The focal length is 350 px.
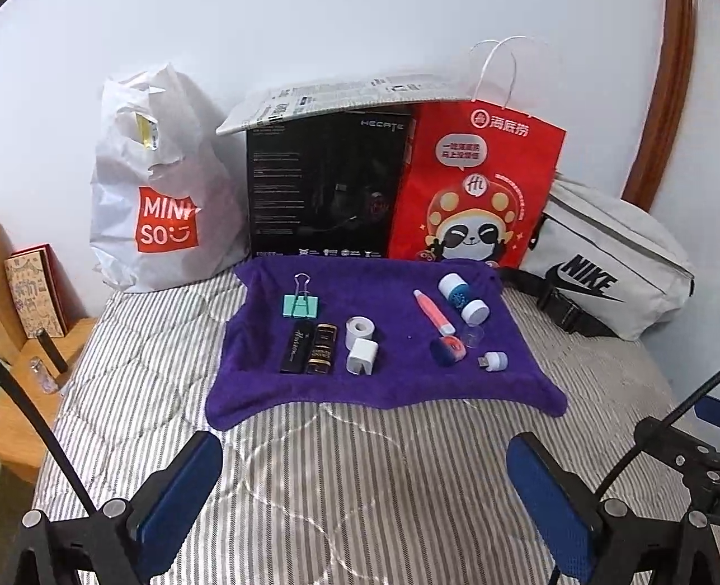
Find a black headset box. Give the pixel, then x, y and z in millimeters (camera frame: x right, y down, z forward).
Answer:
(326, 183), at (-45, -149, 451)

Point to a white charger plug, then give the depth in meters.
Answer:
(362, 357), 0.348 meters

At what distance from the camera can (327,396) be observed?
1.070ft

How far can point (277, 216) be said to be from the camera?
1.546 feet

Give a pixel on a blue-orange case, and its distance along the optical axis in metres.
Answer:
[447,349], 0.378 metres

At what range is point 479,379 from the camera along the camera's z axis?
1.094 feet

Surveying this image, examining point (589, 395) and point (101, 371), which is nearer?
point (101, 371)

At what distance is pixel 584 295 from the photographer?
1.579 ft

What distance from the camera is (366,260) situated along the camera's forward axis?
0.479 meters

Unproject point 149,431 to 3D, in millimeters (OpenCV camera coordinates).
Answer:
(-217, 134, 280)

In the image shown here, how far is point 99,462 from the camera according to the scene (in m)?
0.239

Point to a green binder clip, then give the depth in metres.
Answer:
[302, 305], 0.420 metres

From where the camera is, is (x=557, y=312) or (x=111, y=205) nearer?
(x=111, y=205)

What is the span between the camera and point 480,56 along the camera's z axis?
0.427 metres

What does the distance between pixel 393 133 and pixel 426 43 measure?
0.185 metres

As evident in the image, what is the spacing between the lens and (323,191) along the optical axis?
0.457 metres

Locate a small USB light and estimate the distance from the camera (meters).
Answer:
[494,361], 0.372 meters

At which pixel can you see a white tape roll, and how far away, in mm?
(361,330), 383 mm

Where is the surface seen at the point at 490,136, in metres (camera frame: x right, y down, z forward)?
(0.175, -0.219, 0.412)

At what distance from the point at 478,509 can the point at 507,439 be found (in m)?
0.089

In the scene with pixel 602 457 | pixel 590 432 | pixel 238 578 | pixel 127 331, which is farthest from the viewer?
pixel 127 331

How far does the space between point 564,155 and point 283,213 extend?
524 mm
